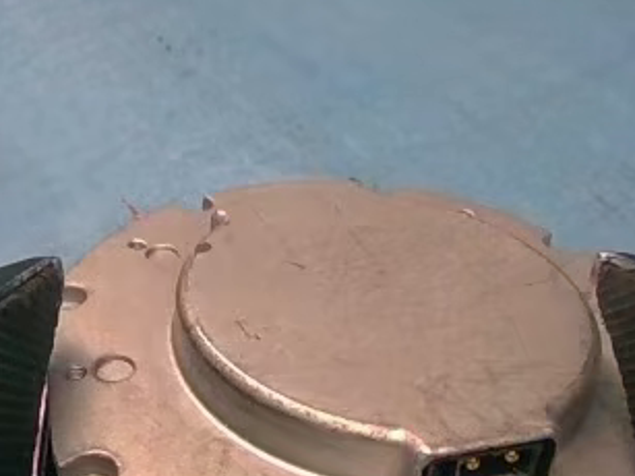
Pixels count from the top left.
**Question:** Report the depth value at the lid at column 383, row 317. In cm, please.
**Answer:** 10.0 cm

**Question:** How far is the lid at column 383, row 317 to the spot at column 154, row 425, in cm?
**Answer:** 3.0 cm

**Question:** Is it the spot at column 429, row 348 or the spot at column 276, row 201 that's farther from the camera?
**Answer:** the spot at column 276, row 201

